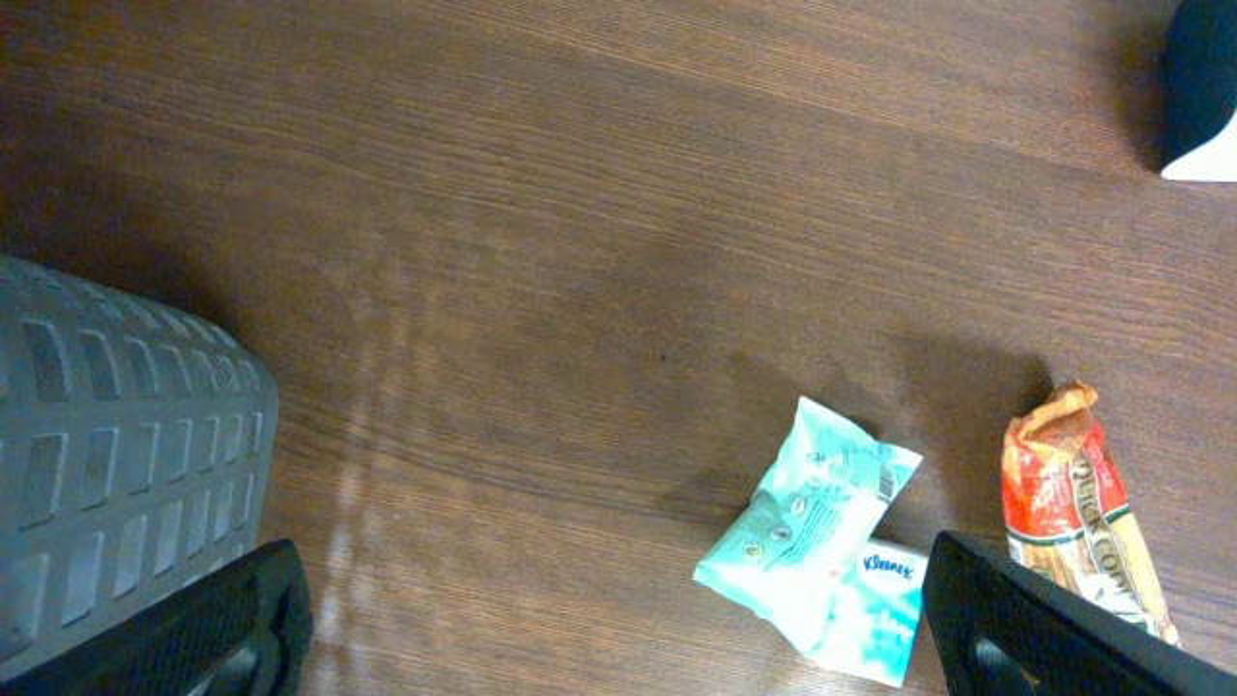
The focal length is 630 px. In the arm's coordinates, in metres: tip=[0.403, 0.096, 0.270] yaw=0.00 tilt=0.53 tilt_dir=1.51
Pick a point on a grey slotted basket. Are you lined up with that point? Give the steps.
Grey slotted basket: pixel (140, 403)
Spot straight below the gripper: (601, 440)
Gap right in the picture ≈ -0.168 m
Gap up in the picture ≈ 0.023 m
Picture right, in the arm's axes = (cos(yaw), sin(yaw)) = (cos(0.00), sin(0.00)) = (1.000, 0.000)
Picture up, in the arm's axes = (-sin(yaw), cos(yaw)) = (0.000, 1.000)
Move = gap right × picture right + gap up × picture up = -0.168 × (1.000, 0.000) + 0.023 × (0.000, 1.000) = (-0.168, 0.023) m
New position = tip + move = (0.403, 0.096) + (-0.168, 0.023) = (0.235, 0.119) m
Length of the move = √((-0.168)² + 0.023²) = 0.170 m
Lined up (within 0.02 m)? 0.170 ≥ 0.02, so no
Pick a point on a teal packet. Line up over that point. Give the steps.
Teal packet: pixel (776, 563)
Spot straight below the gripper: (601, 440)
Gap right in the picture ≈ 0.094 m
Gap up in the picture ≈ -0.063 m
Picture right, in the arm's axes = (cos(yaw), sin(yaw)) = (cos(0.00), sin(0.00)) = (1.000, 0.000)
Picture up, in the arm's axes = (-sin(yaw), cos(yaw)) = (0.000, 1.000)
Move = gap right × picture right + gap up × picture up = 0.094 × (1.000, 0.000) + (-0.063) × (0.000, 1.000) = (0.094, -0.063) m
New position = tip + move = (0.403, 0.096) + (0.094, -0.063) = (0.497, 0.033) m
Length of the move = √(0.094² + (-0.063)²) = 0.113 m
Lined up to begin with (within 0.02 m)? 0.113 ≥ 0.02, so no
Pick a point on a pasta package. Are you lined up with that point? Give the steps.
Pasta package: pixel (1071, 524)
Spot straight below the gripper: (601, 440)
Gap right in the picture ≈ 0.265 m
Gap up in the picture ≈ -0.045 m
Picture right, in the arm's axes = (cos(yaw), sin(yaw)) = (cos(0.00), sin(0.00)) = (1.000, 0.000)
Picture up, in the arm's axes = (-sin(yaw), cos(yaw)) = (0.000, 1.000)
Move = gap right × picture right + gap up × picture up = 0.265 × (1.000, 0.000) + (-0.045) × (0.000, 1.000) = (0.265, -0.045) m
New position = tip + move = (0.403, 0.096) + (0.265, -0.045) = (0.668, 0.051) m
Length of the move = √(0.265² + (-0.045)²) = 0.269 m
Lined up (within 0.02 m)? 0.269 ≥ 0.02, so no
